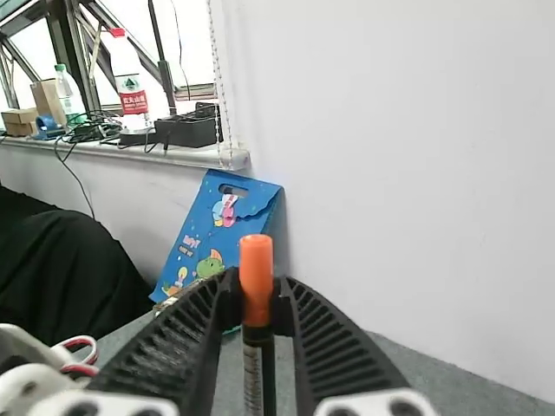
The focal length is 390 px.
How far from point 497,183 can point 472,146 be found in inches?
1.93

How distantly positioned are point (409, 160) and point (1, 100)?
107.27 inches

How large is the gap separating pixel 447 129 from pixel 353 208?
17.2 cm

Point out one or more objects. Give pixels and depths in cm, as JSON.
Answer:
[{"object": "orange-capped pen", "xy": [256, 255], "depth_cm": 12.1}]

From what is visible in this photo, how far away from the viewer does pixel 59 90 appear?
5.740ft

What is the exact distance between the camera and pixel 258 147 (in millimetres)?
671

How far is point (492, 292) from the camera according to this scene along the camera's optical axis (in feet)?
1.53

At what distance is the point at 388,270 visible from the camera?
55.6 centimetres

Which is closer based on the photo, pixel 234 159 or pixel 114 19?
pixel 234 159

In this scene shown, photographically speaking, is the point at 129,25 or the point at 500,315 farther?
the point at 129,25

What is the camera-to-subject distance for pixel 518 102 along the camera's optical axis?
0.40m

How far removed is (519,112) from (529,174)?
65 mm

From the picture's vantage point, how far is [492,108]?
41.6 centimetres

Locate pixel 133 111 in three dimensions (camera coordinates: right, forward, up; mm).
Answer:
(-453, 1165, 289)

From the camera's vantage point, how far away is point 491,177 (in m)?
0.43

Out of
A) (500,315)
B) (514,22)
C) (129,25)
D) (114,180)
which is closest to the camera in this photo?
(514,22)

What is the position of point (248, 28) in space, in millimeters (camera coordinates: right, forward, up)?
(-59, 619, 285)

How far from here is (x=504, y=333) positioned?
1.543 feet
